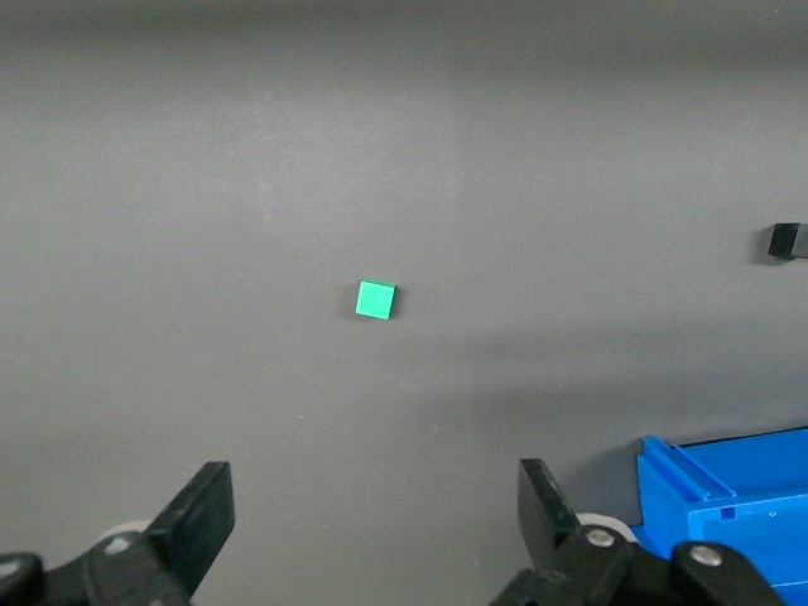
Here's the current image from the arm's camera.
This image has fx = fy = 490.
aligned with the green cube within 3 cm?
Nope
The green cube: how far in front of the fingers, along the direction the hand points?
Roughly 36.8 cm
